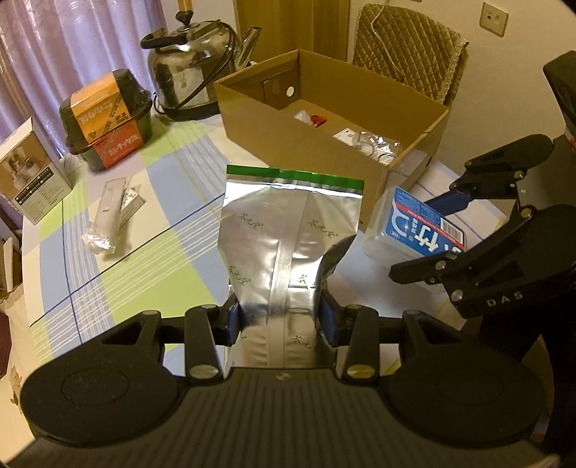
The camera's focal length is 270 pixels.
[request] What's the distance between the surface at <315, 117> and the surface at <235, 200> (centimetres)?
[reply] 41.8 cm
[request] Report the point-to-point distance between the surface at <214, 414> and the surface at <320, 286>. Measure in centimetres.
[reply] 8.4 cm
[request] the depth at the surface at <235, 200> (centimetres)?
[reply] 14.6 cm
[request] Give me the range from the camera to the surface at <282, 217>. Measure in centimetres.
[reply] 13.6 cm
[request] how far the surface at <147, 19> from the surface at <282, 217>
Measure in centimetres.
[reply] 152.6 cm
[request] which is nearer, the surface at <320, 286> or the surface at <147, 19>
[reply] the surface at <320, 286>
[request] How far into the scene is the surface at <214, 414>, counting from the camera (centimetres)?
[reply] 4.6 cm
